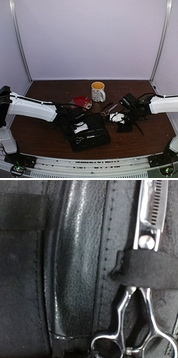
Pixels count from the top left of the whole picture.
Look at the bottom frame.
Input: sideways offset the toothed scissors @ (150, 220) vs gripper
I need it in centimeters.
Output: Right 2.1 cm.
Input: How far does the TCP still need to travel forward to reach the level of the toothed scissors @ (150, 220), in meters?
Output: Roughly 0.008 m.
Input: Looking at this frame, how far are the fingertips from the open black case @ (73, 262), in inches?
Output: Roughly 2.7 in.
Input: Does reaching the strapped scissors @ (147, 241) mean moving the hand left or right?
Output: Right.
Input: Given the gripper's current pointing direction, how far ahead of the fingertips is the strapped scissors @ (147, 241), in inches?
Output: Roughly 0.2 in.
